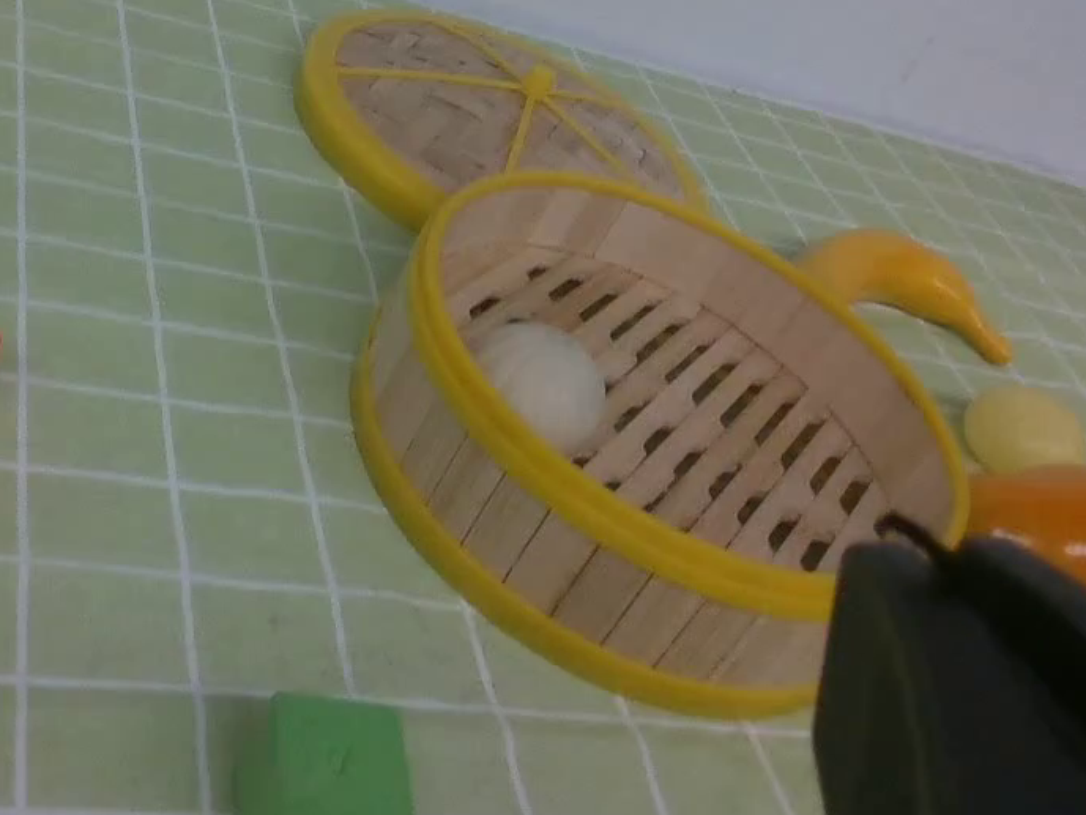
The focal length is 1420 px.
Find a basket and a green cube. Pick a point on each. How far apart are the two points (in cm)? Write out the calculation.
Basket: pixel (645, 552), depth ~ 43.5 cm
Green cube: pixel (323, 773), depth ~ 35.7 cm
Difference across the image ~ 10.4 cm
Depth difference = 43.5 - 35.7 = 7.8 cm
Straight-line distance = sqrt(difference across the image**2 + depth difference**2) = sqrt(10.4**2 + 7.8**2) = 13.0 cm
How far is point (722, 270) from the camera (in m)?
0.617
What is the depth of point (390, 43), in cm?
74.8
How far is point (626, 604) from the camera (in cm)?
44.7
